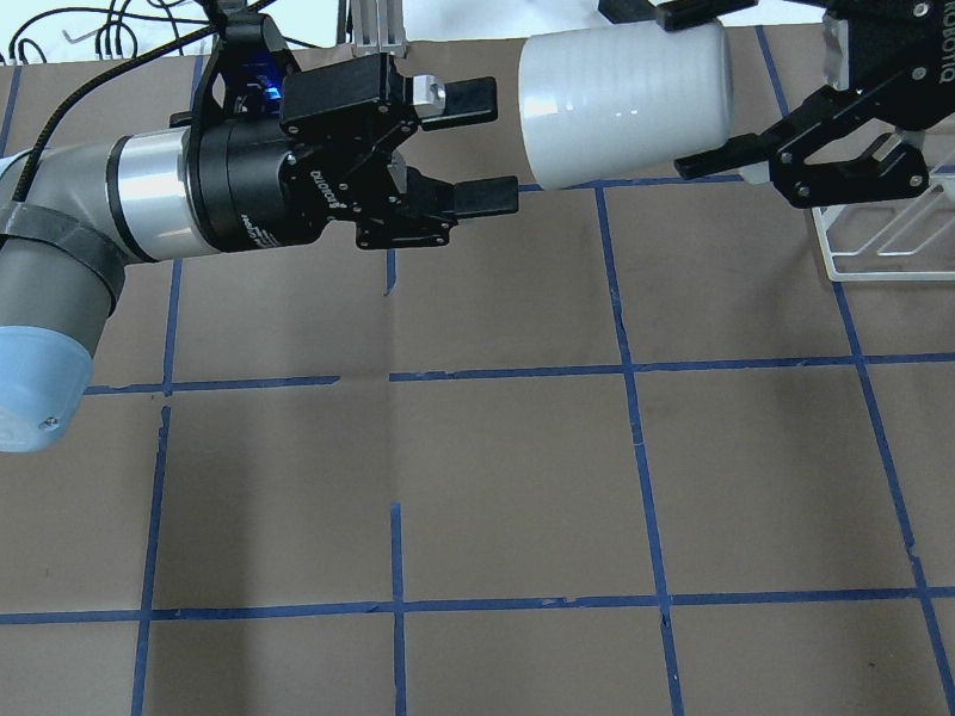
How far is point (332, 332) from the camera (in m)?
0.909
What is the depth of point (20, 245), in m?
0.452
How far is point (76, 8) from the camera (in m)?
1.248
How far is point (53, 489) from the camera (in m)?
0.855
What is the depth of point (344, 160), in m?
0.442
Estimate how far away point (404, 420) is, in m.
0.863
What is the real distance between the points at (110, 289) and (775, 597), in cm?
64.7
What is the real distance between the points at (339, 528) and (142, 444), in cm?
22.7
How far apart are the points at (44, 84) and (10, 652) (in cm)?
71.9
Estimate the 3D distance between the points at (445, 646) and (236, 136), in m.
0.509
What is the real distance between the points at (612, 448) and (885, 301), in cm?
34.5
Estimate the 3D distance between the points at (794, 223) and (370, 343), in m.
0.497
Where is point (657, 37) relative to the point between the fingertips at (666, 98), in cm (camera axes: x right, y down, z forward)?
-1.1, -1.9, -2.0
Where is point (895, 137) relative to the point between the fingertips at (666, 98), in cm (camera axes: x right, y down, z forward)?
10.3, 1.8, -0.2
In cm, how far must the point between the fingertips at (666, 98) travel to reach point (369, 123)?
14.4
